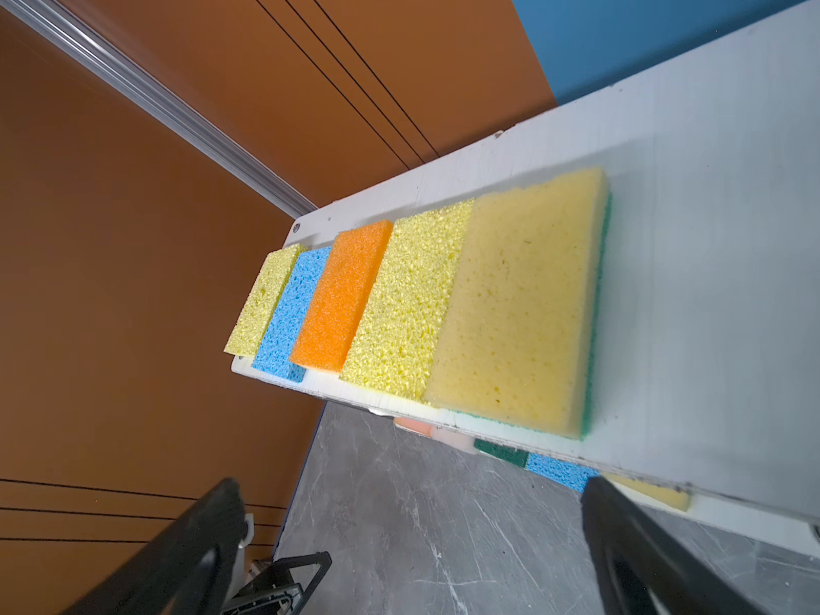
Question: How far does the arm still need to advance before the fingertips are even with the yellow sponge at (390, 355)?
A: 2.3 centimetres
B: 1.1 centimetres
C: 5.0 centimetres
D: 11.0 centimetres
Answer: D

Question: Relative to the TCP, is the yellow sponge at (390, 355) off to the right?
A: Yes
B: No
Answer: B

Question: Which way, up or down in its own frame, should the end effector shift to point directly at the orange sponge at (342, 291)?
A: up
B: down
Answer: B

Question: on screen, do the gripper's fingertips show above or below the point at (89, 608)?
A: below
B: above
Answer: B

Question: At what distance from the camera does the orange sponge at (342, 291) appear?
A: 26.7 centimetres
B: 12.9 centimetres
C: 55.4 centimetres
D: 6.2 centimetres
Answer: A

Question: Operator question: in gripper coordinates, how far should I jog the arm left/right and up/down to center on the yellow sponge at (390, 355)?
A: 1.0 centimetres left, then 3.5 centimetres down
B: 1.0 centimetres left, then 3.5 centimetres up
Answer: A

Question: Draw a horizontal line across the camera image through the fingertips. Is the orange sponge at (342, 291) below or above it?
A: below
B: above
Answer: B

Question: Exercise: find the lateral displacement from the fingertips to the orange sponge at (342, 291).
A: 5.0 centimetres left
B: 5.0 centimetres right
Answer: A

